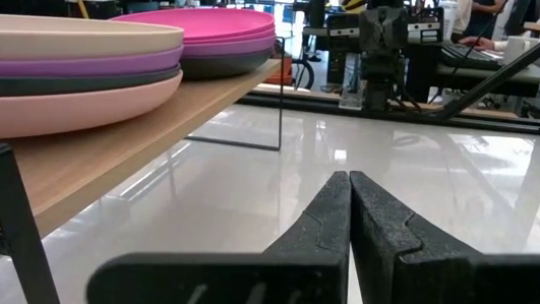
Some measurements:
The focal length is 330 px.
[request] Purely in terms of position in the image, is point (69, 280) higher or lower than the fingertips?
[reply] Point (69, 280) is lower in the image.
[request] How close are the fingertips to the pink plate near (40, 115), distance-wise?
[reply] The gap is 160 mm.
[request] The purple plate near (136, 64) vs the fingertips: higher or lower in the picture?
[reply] The purple plate near (136, 64) is higher in the picture.
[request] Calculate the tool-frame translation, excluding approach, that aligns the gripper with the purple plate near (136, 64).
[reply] Go 118 mm left and 28 mm up.
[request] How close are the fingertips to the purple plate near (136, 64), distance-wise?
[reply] The gap is 158 mm.
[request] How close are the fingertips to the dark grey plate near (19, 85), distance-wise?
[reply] The gap is 161 mm.
